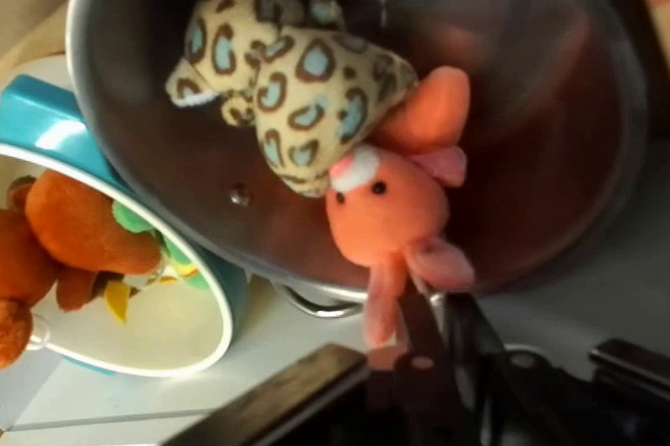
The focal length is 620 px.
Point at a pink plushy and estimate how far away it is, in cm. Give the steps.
Position in the image: (386, 196)
Endpoints: (327, 209), (447, 205)
Size in the image = √((447 - 327)² + (209 - 205)²) = 120 px
Real size ≈ 3.5 cm
Depth = focal length · real size / size in the image = 620 · 3.5 / 120 = 18.1 cm
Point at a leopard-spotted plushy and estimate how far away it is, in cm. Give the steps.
Position in the image: (306, 83)
Endpoints: (195, 8), (367, 134)
Size in the image = √((367 - 195)² + (134 - 8)²) = 213 px
Real size ≈ 5.8 cm
Depth = focal length · real size / size in the image = 620 · 5.8 / 213 = 16.9 cm
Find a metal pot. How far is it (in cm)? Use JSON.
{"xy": [554, 137], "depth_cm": 16.4}
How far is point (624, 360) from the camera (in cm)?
11.8
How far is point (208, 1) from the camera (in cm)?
16.5
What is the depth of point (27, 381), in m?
0.33
